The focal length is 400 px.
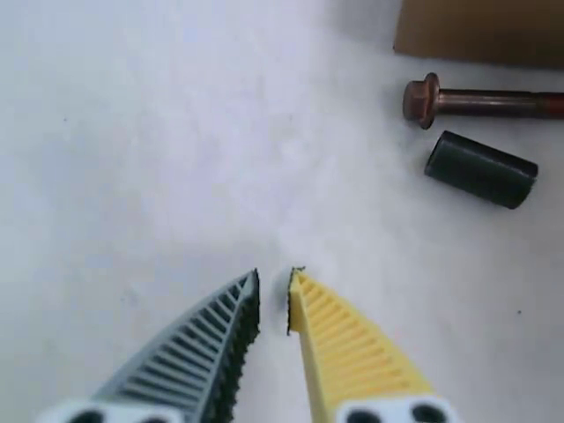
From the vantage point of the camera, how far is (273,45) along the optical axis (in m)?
0.185

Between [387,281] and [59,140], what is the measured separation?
162 mm

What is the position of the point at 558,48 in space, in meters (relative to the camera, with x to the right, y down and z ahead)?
(0.104, -0.061, 0.149)

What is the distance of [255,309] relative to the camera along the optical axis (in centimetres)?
12.1

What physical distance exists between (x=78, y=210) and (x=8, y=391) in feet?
0.265

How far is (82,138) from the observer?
188mm

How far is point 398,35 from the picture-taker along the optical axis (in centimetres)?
16.6

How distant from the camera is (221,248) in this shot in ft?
0.543

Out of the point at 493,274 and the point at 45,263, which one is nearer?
the point at 493,274

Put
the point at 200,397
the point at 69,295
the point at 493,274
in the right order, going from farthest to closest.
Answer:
1. the point at 69,295
2. the point at 493,274
3. the point at 200,397

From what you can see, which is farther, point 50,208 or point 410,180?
point 50,208

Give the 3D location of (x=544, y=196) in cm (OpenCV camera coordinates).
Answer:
(10.0, -0.6, 15.2)

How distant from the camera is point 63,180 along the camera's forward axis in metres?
0.185

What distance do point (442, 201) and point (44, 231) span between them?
17.2 cm

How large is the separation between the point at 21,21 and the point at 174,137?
0.384 feet

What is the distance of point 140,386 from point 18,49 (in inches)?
8.03

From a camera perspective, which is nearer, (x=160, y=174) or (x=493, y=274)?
(x=493, y=274)

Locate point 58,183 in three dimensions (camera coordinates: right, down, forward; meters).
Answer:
(-0.103, -0.013, 0.185)

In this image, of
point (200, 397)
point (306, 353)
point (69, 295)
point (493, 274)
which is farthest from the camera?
point (69, 295)

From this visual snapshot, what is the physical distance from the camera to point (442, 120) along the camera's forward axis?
0.542 feet

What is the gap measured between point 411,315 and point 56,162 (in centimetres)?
17.0

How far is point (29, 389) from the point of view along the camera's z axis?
6.46 inches

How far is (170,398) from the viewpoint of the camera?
0.081 meters
